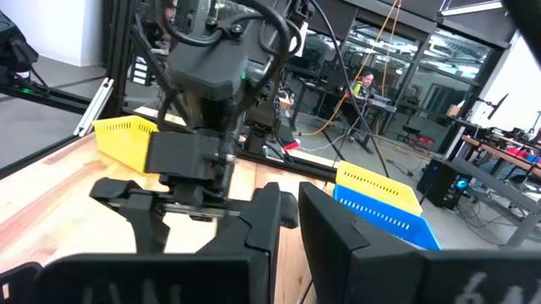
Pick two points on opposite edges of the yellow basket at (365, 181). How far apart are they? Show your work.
Physical span ≈ 15.8 cm
Edges: (337, 170), (418, 203)
Span in the image = sqrt((418 - 337)^2 + (203 - 170)^2) = 87 px
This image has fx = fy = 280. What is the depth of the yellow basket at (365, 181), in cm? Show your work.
Depth = focal length * physical span / span in the image = 280 * 15.8 / 87 = 50.9 cm
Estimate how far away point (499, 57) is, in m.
4.200
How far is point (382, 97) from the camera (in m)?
4.342
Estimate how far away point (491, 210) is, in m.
3.324
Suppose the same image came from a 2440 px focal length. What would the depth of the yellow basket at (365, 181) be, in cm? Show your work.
Depth = focal length * physical span / span in the image = 2440 * 15.8 / 87 = 443.1 cm
